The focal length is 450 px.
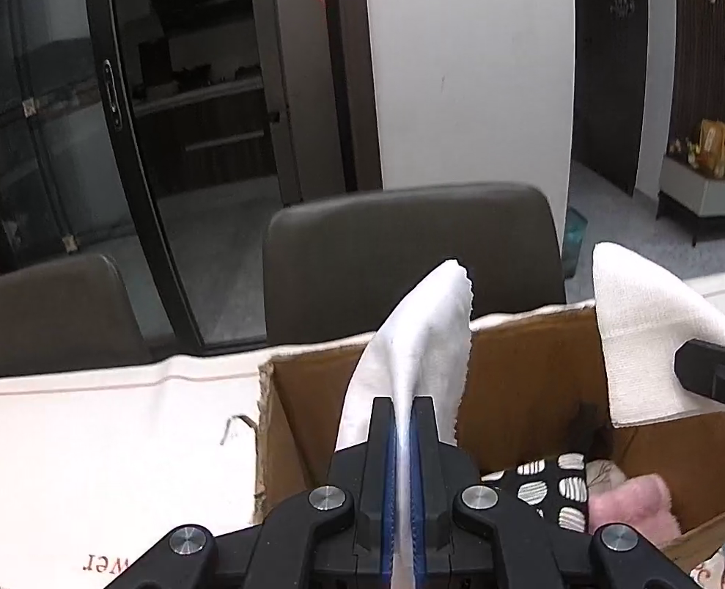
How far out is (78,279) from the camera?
1.625ft

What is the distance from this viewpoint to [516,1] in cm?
97.7

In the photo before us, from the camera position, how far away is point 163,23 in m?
2.630

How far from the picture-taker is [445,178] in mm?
1259

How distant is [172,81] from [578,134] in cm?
309.1

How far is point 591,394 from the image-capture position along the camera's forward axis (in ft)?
0.910

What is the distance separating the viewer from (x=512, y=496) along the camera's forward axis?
0.246 ft

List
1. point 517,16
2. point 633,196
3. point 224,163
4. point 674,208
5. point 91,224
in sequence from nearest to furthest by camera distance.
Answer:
point 517,16 < point 91,224 < point 674,208 < point 633,196 < point 224,163

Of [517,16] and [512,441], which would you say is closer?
[512,441]

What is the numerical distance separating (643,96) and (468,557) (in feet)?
9.482

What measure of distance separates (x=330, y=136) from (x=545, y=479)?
1275 mm

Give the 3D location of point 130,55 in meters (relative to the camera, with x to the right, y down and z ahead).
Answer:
(-1.791, -1.787, 2.740)

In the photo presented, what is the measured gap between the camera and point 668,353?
0.132 meters

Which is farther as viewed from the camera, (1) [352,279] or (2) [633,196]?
(2) [633,196]

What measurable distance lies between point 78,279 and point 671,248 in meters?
2.412

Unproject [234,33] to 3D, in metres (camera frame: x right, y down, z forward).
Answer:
(-0.956, -1.870, 2.776)

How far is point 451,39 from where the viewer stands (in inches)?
40.81

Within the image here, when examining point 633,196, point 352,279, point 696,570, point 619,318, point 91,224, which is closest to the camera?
point 619,318

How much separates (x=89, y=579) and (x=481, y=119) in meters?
1.282

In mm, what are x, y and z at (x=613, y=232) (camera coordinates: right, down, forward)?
(1324, -334, 2108)

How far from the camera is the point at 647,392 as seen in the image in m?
0.134

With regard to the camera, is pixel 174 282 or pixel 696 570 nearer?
pixel 696 570

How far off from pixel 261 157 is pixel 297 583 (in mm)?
3224
